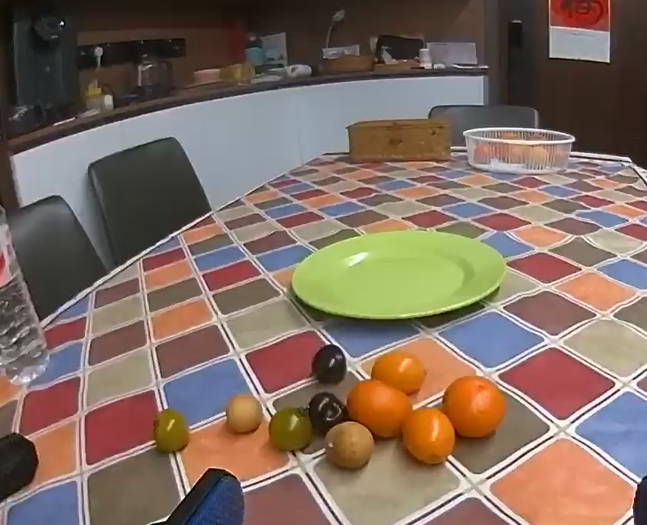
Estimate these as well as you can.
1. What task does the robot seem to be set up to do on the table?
Probably sorting or moving fruit
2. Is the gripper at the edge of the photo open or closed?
It looks open
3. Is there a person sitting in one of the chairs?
No, the chairs are empty
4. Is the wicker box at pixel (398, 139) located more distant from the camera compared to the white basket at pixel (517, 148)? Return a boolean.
true
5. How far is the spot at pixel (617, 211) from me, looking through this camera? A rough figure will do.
Somewhere near 67 cm.
